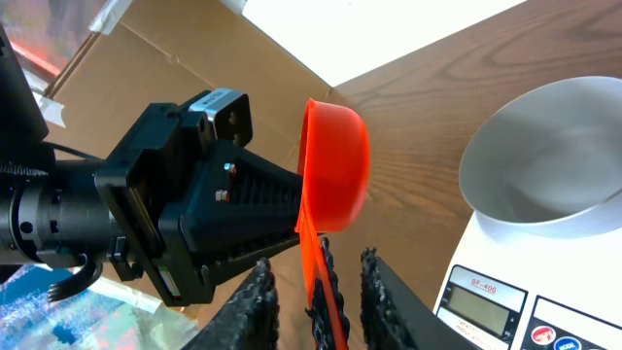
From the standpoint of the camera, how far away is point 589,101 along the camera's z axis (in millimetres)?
221

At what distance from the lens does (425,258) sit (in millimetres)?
351

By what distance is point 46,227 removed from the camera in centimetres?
14.4

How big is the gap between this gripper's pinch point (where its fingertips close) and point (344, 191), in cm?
4.6

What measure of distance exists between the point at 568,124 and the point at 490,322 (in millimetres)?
166

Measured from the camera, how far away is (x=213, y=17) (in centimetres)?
87.5

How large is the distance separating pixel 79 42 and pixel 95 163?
2.698 ft

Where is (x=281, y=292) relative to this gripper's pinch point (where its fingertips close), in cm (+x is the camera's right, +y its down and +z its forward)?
(-4.8, 17.9, 47.4)

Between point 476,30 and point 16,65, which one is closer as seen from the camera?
point 16,65

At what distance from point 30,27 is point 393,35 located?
83.2cm

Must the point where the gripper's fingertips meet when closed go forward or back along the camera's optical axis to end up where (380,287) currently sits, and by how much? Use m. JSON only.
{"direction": "back", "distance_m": 0.021}

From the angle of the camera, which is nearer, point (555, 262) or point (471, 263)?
point (555, 262)

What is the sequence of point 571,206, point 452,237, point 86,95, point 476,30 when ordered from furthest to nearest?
point 86,95 → point 476,30 → point 452,237 → point 571,206

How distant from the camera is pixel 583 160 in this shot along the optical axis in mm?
231

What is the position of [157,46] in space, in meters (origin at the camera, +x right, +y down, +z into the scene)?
(-0.397, -0.337, 0.830)

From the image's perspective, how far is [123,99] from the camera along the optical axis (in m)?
0.81

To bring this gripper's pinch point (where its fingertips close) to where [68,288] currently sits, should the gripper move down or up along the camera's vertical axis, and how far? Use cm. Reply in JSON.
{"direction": "down", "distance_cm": 1.8}

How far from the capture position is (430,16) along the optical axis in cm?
56.7

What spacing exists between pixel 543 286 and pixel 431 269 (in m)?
0.12

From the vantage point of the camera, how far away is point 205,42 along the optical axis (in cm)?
87.2

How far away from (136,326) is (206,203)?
36.59 inches

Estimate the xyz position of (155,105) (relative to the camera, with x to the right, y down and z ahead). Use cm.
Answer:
(-7.7, -3.5, 16.0)

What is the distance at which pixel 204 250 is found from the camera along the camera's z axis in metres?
0.14

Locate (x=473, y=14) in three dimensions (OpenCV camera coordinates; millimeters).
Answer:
(275, -264, 517)

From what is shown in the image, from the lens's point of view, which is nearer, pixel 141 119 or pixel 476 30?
pixel 141 119

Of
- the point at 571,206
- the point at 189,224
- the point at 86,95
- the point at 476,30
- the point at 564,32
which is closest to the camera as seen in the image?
the point at 189,224

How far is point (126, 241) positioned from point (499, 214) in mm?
244
